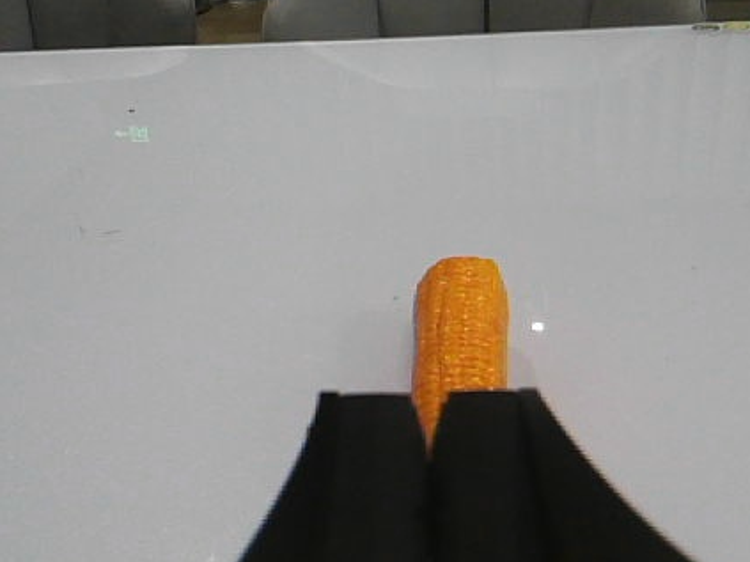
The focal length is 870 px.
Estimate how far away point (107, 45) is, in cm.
114.9
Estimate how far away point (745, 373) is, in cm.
39.2
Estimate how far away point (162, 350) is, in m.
0.43
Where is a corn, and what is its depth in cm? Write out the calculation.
Position in the image: (460, 330)
Endpoints: (416, 352), (508, 355)
Size in pixels = √((508 − 416)² + (355 − 352)²) = 92 px
Actual size ≈ 3.8 cm
Distance = focal length × actual size / size in pixels = 870 × 3.8 / 92 = 35.9 cm
